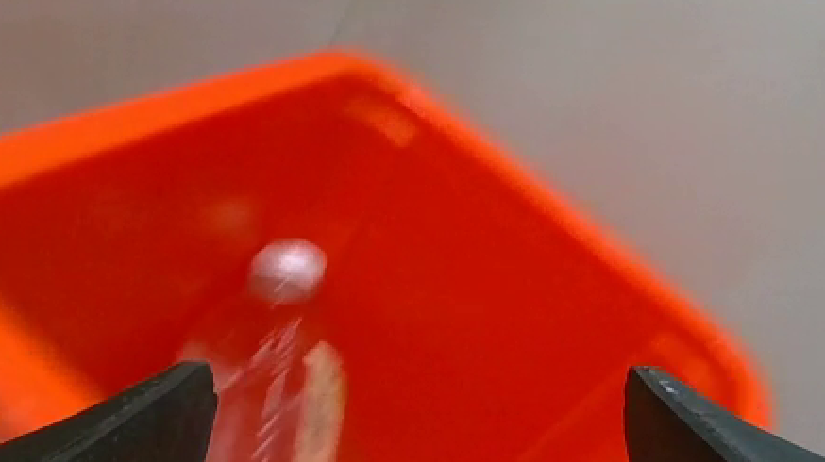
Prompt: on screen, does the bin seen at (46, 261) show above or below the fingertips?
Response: above

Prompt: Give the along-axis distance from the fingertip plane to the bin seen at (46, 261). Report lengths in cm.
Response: approximately 8.6 centimeters

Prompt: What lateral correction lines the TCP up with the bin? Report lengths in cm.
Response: left 13.0 centimeters

